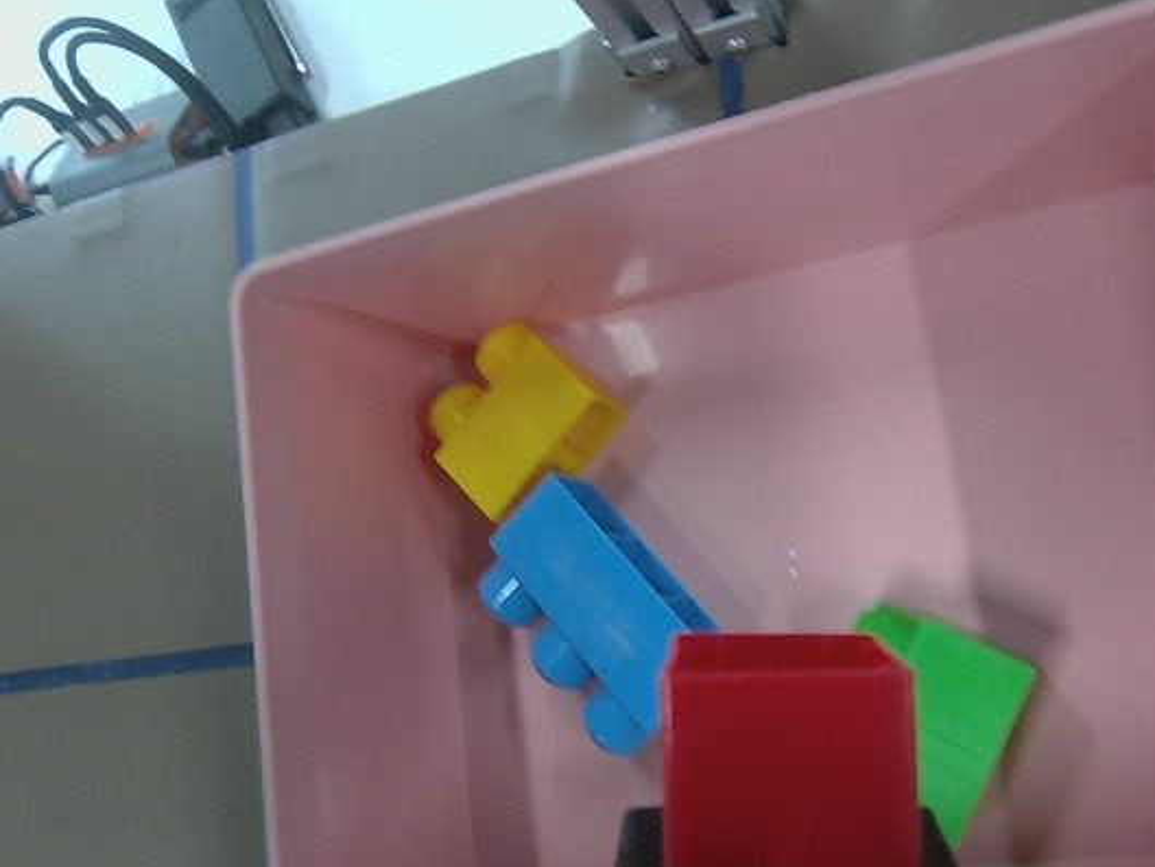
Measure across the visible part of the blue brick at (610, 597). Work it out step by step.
True span ≈ 5.9 cm
Edges: (535, 664), (655, 559)
Apparent span = sqrt((655 - 535)^2 + (664 - 559)^2) = 159 px
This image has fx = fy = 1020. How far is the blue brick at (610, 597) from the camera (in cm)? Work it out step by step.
Distance from the camera = focal length * true span / apparent span = 1020 * 5.9 / 159 = 37.8 cm
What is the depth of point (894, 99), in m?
0.282
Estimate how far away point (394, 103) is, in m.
0.462
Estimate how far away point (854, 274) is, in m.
0.379
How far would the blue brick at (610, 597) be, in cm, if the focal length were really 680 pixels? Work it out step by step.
Distance from the camera = focal length * true span / apparent span = 680 * 5.9 / 159 = 25.2 cm
